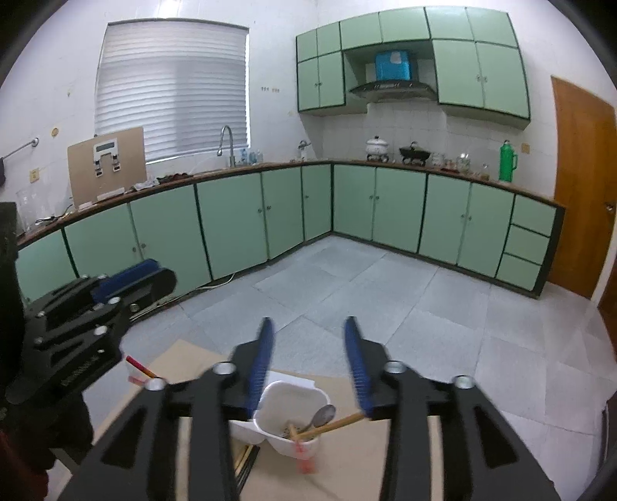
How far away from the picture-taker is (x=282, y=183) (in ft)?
5.70

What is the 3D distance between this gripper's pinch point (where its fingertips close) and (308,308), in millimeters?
1259

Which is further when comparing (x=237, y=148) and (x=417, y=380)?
(x=237, y=148)

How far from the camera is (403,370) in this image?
0.247ft

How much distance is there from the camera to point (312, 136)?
252.7 centimetres

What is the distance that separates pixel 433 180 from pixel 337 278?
1060 millimetres

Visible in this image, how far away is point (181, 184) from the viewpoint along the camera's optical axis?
1178 mm

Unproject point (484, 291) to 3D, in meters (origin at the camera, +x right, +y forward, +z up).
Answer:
(1.295, 1.391, -0.210)

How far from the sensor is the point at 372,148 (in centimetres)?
197.3

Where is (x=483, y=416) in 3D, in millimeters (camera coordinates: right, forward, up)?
(57, 48, -50)

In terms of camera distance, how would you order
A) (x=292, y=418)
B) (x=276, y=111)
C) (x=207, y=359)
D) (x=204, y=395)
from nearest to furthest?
(x=204, y=395) < (x=292, y=418) < (x=207, y=359) < (x=276, y=111)

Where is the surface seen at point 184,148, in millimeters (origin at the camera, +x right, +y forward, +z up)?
(-991, 1544, 915)

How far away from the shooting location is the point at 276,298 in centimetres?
145.5

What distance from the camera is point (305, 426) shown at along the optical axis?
0.765ft

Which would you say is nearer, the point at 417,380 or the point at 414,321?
the point at 417,380

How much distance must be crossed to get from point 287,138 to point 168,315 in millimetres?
2034

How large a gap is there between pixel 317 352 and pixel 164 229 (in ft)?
3.52

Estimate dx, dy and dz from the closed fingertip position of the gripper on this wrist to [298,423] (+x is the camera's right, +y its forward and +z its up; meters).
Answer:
(-0.014, 0.115, -0.162)

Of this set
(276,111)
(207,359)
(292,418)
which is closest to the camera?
(292,418)

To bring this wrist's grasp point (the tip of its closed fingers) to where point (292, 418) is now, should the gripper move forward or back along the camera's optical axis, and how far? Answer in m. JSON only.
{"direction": "forward", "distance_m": 0.119}

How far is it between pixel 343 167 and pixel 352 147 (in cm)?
59.7

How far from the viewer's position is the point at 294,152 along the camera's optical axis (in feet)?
7.87

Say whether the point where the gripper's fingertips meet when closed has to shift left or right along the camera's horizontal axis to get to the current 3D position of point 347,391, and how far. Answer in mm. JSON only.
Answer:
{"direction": "right", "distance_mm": 62}

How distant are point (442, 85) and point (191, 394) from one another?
2.12 metres

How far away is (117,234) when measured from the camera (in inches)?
38.11

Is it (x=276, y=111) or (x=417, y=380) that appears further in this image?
(x=276, y=111)

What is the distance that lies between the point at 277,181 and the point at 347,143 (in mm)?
1293
